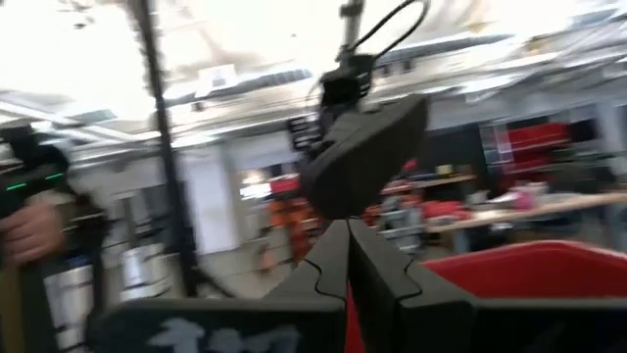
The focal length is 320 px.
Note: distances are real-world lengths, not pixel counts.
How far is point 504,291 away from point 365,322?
558 mm

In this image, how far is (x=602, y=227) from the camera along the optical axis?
2.526 meters

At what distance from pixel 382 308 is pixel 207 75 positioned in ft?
13.105

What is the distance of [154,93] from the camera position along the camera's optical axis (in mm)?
737

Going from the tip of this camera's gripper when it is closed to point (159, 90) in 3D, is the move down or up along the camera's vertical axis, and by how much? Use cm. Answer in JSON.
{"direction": "up", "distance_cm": 22.5}

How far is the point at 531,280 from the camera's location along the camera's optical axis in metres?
0.517

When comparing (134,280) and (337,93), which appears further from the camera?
(134,280)

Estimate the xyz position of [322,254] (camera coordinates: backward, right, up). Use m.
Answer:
(-0.076, 0.002, -0.018)

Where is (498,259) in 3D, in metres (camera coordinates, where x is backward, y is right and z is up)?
(-0.527, 0.308, -0.136)

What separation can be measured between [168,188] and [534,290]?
757 mm

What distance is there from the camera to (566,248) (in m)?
0.493

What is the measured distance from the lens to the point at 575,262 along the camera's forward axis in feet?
1.556

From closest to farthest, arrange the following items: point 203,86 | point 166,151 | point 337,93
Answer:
1. point 337,93
2. point 166,151
3. point 203,86

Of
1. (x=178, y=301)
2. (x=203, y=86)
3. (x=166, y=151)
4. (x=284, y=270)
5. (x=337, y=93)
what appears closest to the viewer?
(x=178, y=301)

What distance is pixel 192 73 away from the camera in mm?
3678

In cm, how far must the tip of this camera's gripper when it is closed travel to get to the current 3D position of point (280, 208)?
254.2

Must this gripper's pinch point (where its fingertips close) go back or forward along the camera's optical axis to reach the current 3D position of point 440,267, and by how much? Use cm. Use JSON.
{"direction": "forward", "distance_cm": 42.6}

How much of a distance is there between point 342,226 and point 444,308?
5.4 centimetres

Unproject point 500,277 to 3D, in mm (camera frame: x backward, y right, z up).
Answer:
(-524, 310, -166)

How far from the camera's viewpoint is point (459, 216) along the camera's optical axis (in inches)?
88.37

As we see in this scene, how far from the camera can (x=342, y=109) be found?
0.522 m

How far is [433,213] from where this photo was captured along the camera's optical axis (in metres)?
2.329

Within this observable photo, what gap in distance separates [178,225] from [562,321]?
789 millimetres

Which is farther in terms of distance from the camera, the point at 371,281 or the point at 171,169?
the point at 171,169

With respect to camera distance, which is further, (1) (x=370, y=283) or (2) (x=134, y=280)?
(2) (x=134, y=280)

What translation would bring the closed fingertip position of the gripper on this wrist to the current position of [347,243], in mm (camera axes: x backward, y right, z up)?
(26, -2, 1)

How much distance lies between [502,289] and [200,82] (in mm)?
3755
